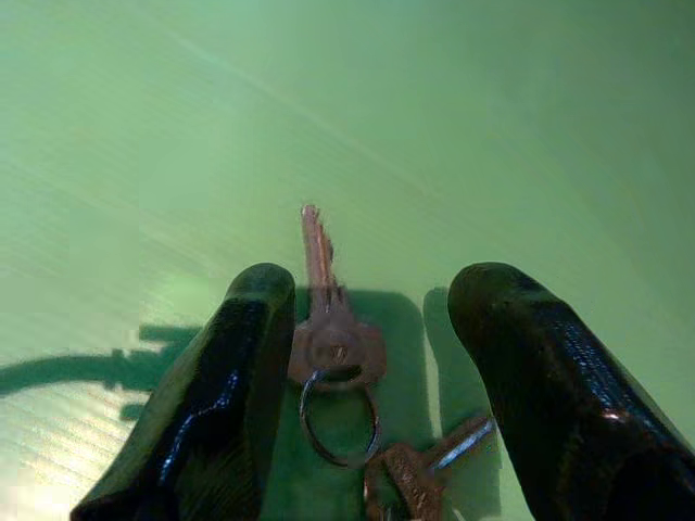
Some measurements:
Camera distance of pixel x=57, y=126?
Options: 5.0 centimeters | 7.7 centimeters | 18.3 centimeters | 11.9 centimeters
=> 11.9 centimeters
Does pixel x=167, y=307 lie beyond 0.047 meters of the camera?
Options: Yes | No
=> Yes
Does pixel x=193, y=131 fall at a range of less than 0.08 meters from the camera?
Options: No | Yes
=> No
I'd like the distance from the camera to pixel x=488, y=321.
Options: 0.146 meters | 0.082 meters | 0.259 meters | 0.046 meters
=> 0.082 meters
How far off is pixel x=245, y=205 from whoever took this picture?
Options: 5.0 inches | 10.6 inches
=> 5.0 inches
